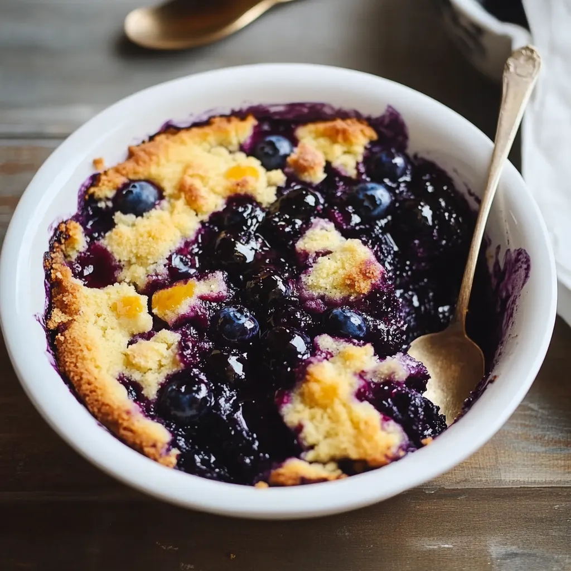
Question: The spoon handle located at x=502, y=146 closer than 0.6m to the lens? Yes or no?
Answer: Yes.

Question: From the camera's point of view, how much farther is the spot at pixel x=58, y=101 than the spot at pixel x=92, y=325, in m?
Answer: 0.11

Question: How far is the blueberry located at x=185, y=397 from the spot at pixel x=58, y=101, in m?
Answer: 0.19

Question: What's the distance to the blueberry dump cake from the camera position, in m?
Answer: 0.34

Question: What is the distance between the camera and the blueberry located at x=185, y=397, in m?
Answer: 0.32

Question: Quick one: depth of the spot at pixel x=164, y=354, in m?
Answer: 0.33

